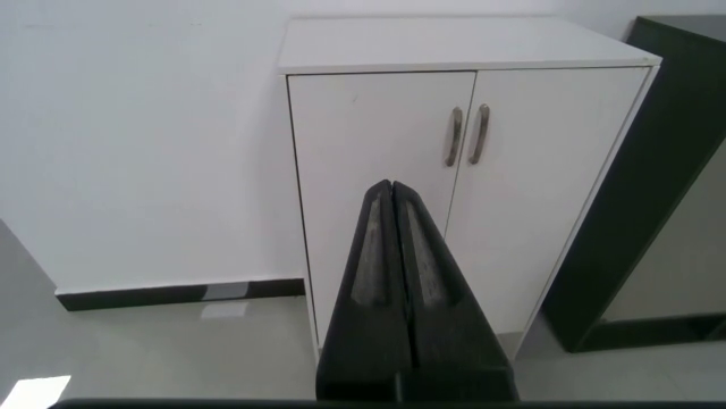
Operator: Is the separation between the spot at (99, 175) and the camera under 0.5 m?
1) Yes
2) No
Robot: 2)
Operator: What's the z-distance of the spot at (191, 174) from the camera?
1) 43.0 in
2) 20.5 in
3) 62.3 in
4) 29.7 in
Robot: 4)
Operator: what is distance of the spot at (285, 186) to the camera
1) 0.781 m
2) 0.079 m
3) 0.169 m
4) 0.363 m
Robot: 1)
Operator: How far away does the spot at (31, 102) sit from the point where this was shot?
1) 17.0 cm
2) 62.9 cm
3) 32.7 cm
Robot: 2)
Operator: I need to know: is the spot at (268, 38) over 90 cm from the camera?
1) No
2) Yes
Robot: 1)
